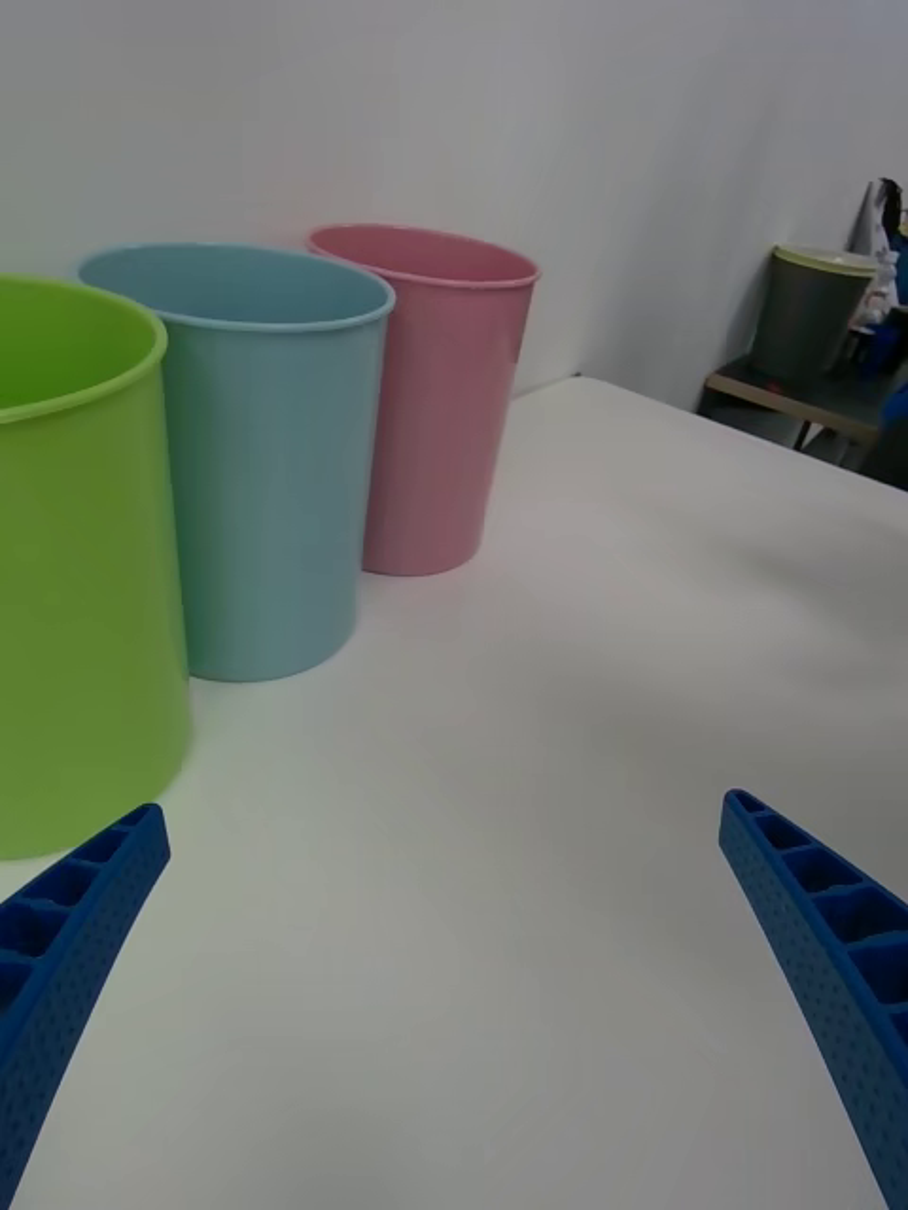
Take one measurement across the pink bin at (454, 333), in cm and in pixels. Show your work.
Actual span ~ 26.5 cm
Edges: (423, 231), (423, 573)
Span in pixels = 573 - 231 = 342 px
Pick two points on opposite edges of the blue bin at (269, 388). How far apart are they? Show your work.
Actual span ~ 25.8 cm
Edges: (225, 245), (338, 647)
Span in pixels = sqrt((338 - 225)**2 + (647 - 245)**2) = 418 px
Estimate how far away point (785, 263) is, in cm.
148.6
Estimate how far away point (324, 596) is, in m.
0.457
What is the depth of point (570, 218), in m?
0.848
